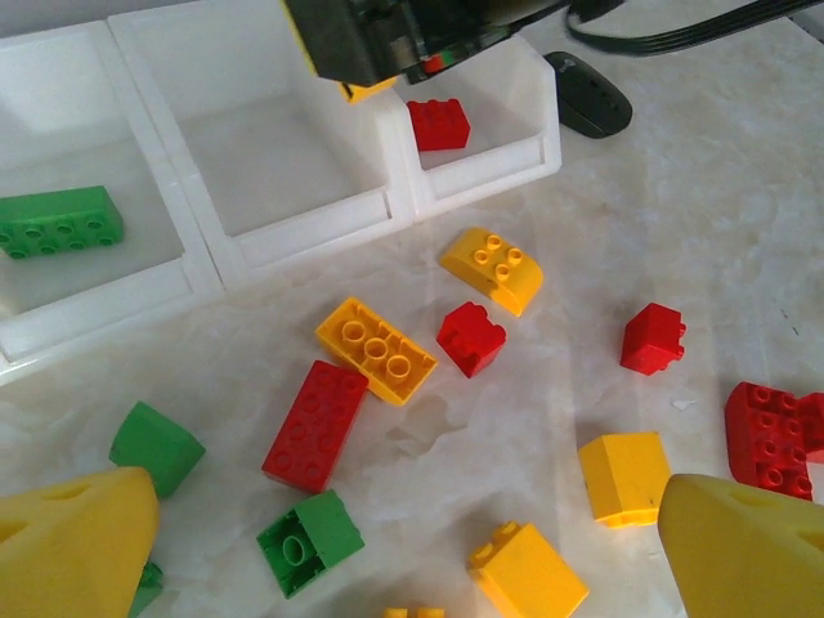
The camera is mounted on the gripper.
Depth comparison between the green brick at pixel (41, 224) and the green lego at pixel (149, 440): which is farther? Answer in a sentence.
For the green brick at pixel (41, 224) versus the green lego at pixel (149, 440), the deeper object is the green brick.
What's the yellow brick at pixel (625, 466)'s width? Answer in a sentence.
In reality, the yellow brick at pixel (625, 466) is 4.1 cm wide.
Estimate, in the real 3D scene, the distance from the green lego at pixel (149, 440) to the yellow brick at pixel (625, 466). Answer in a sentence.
distance from the green lego at pixel (149, 440) to the yellow brick at pixel (625, 466) is roughly 23.2 cm
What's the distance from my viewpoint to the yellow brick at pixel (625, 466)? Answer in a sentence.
Looking through the camera, the yellow brick at pixel (625, 466) is about 25.3 cm away.
